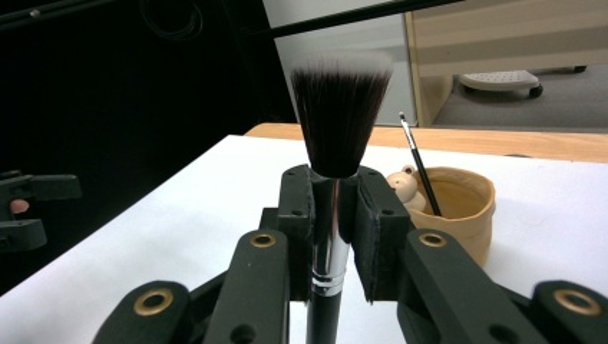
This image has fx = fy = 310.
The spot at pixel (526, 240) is zero centimetres above the tabletop.
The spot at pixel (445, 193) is five centimetres above the tabletop.
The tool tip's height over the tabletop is eighteen centimetres.
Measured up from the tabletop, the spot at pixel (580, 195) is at zero centimetres.
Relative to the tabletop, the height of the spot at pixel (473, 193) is six centimetres.
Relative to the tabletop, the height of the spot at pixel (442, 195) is five centimetres.
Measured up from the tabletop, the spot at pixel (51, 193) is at fourteen centimetres.
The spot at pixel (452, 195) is five centimetres above the tabletop.
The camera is twenty-five centimetres above the tabletop.
